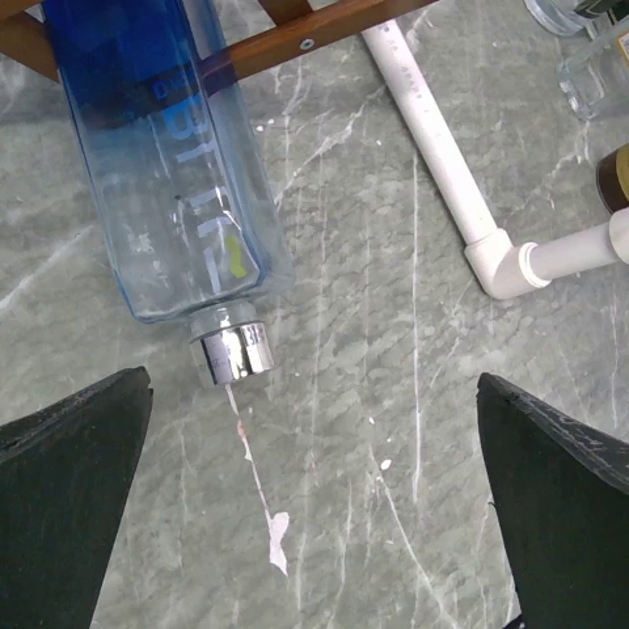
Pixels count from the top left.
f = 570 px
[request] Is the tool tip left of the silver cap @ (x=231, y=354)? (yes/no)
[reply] no
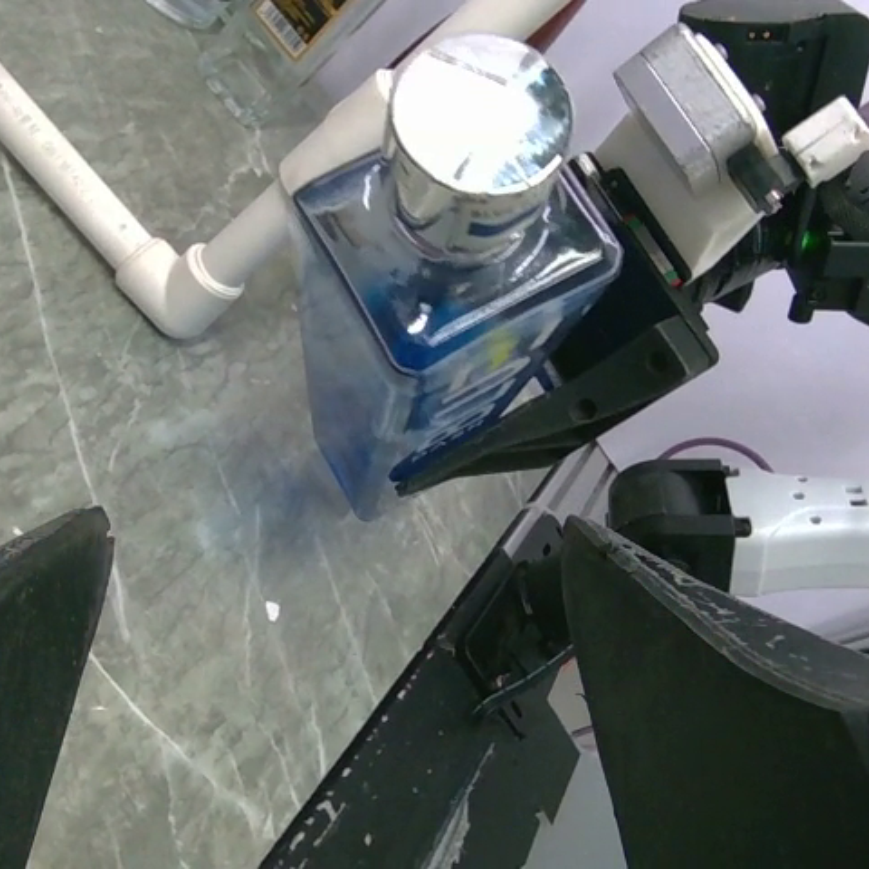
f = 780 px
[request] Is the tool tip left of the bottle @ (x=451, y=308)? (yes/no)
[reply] yes
